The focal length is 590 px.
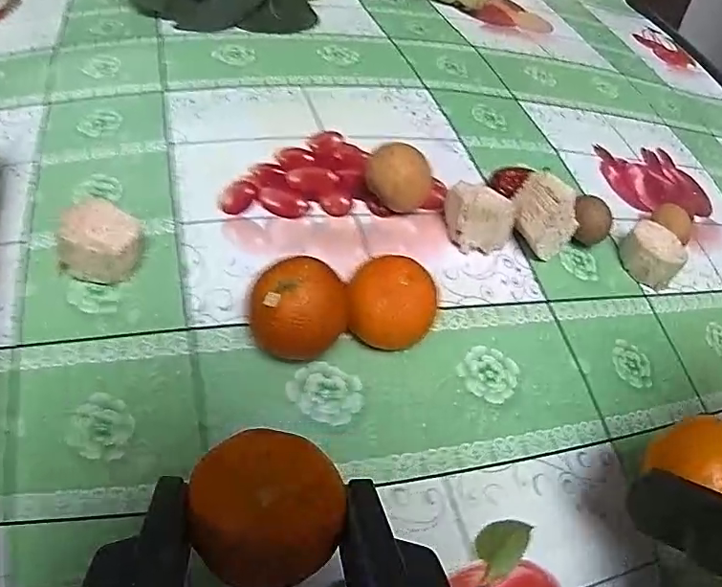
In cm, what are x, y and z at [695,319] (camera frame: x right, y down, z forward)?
(15.9, 0.8, 24.7)

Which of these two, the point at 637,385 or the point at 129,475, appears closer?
the point at 129,475

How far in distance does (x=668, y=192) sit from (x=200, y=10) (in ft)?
0.947

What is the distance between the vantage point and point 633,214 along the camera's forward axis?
0.932 ft

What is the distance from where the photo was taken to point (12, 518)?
0.431ft

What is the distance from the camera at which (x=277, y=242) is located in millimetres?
214

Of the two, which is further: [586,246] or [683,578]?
[586,246]

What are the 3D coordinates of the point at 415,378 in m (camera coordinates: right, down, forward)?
(0.018, 0.027, 0.191)

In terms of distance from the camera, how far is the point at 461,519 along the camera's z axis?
16.2cm

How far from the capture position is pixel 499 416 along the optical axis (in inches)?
7.43

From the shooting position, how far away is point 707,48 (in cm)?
144.4

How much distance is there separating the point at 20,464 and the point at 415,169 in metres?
0.172

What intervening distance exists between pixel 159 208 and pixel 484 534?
0.162m

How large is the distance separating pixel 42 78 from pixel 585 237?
0.895ft

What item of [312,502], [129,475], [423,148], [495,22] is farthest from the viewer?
[495,22]

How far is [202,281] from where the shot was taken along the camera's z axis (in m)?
0.196

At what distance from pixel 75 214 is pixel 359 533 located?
0.473 feet

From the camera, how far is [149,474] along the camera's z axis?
150 millimetres

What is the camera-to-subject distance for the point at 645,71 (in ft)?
1.410

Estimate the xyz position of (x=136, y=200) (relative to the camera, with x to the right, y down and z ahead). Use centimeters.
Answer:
(-8.5, -3.7, 21.4)

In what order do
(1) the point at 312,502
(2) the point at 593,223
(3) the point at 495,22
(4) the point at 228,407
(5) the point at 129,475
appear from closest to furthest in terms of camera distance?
(1) the point at 312,502 → (5) the point at 129,475 → (4) the point at 228,407 → (2) the point at 593,223 → (3) the point at 495,22

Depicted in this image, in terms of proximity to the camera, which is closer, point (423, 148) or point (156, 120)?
point (156, 120)

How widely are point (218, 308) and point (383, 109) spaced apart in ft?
0.482
